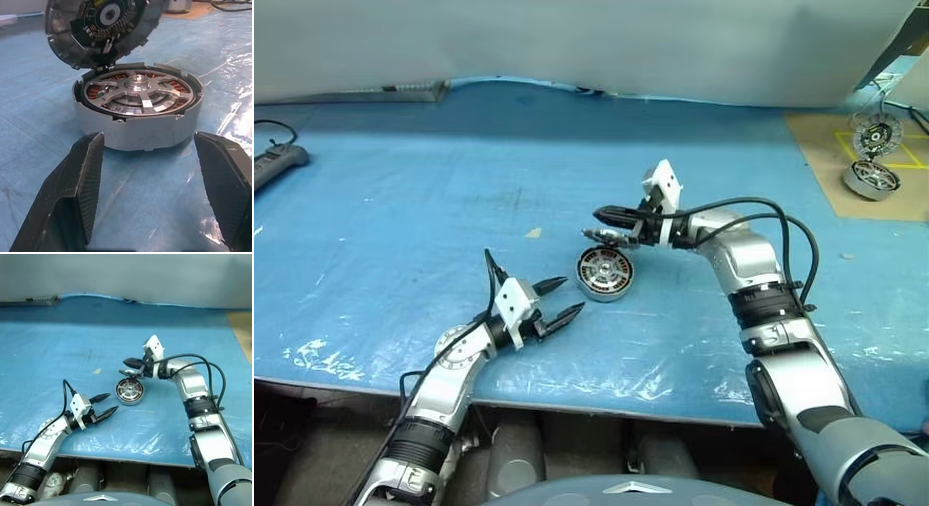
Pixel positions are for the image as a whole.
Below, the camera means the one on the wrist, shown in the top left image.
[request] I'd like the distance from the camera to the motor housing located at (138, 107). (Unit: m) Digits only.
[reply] 0.138
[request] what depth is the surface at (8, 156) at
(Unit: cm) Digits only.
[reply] 14.2
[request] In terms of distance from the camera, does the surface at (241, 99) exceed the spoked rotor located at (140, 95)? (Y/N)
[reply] Y
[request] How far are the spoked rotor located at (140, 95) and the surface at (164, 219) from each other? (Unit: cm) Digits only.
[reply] 7.9
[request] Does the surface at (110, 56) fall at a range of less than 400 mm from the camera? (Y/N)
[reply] Y
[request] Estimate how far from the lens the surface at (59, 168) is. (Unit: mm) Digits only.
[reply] 72
